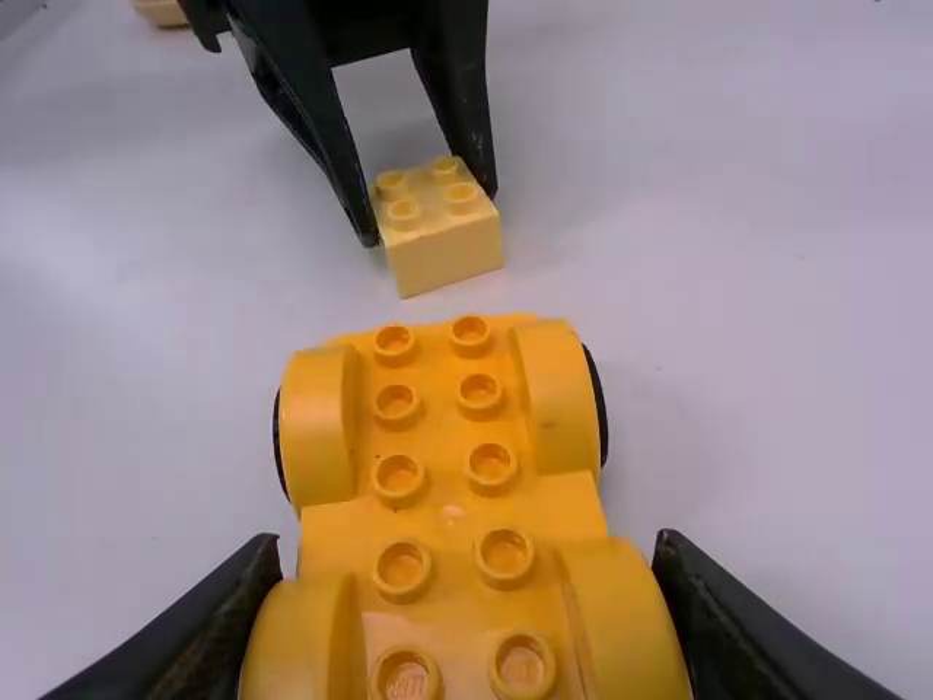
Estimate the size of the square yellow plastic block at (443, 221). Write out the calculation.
True size ≈ 3.2 cm
Edges: (382, 239), (494, 207)
Size in the image = √((494 - 382)² + (239 - 207)²) = 116 px
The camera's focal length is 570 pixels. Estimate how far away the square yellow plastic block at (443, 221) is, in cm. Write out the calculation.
Distance from the camera = focal length · true size / size in the image = 570 · 3.2 / 116 = 15.7 cm
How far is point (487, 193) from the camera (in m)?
0.172
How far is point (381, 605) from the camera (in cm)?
8.6
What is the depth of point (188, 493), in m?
0.132
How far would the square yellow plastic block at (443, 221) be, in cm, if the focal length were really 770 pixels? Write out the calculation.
Distance from the camera = focal length · true size / size in the image = 770 · 3.2 / 116 = 21.2 cm
